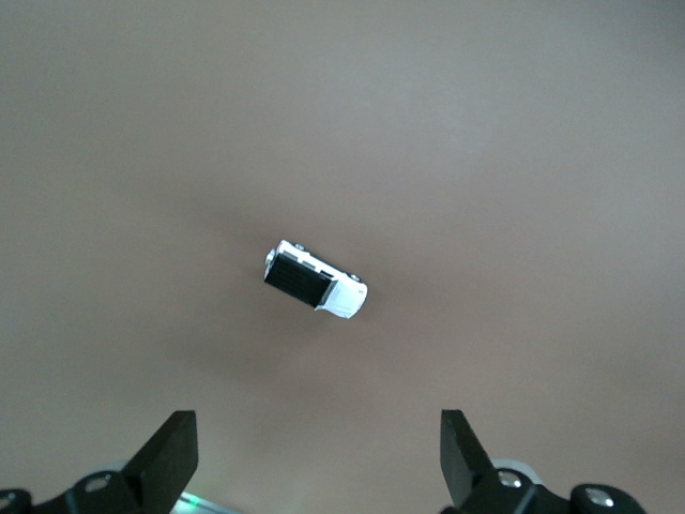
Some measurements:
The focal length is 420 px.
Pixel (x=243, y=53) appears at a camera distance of 18.9 inches.
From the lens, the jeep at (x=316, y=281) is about 19.2 inches away.
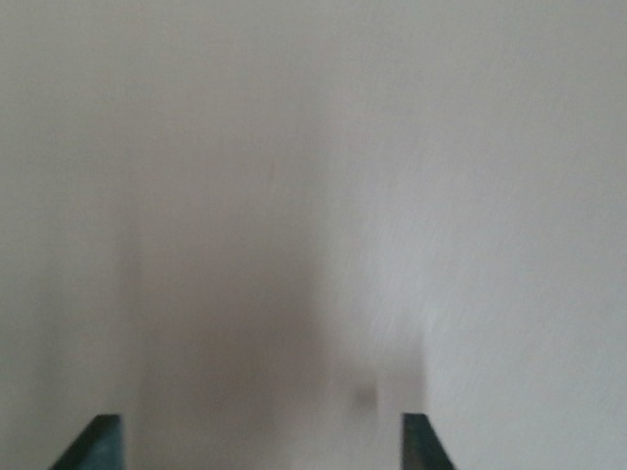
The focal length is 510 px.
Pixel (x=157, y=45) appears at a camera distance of 7.4 inches.
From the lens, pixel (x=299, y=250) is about 7.2 inches away.
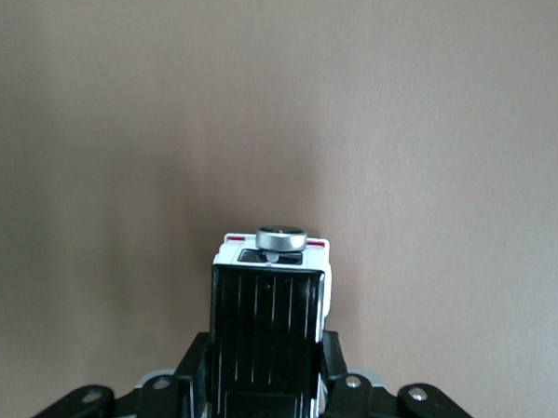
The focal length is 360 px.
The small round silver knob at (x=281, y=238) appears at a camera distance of 5.6 inches.
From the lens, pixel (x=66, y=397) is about 4.3 inches away.
